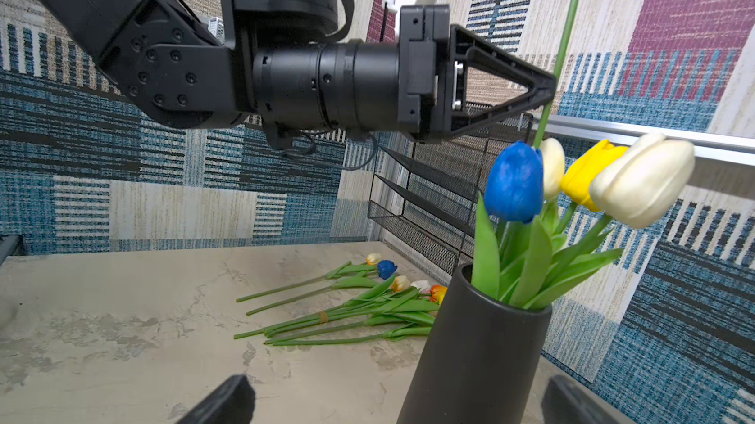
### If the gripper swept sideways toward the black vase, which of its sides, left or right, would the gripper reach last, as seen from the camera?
right

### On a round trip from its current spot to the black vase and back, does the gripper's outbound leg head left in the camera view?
no

